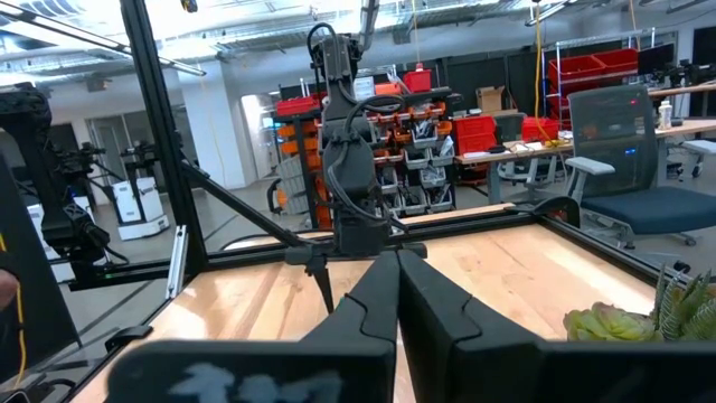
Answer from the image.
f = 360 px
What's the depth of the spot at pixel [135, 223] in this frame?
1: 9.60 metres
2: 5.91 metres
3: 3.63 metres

3

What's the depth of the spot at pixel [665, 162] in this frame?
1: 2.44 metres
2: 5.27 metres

1

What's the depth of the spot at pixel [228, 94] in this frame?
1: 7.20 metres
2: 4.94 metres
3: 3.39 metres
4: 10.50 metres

2

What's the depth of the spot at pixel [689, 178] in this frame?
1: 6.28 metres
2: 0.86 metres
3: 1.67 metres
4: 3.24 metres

4

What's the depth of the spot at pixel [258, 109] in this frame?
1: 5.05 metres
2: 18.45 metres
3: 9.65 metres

1

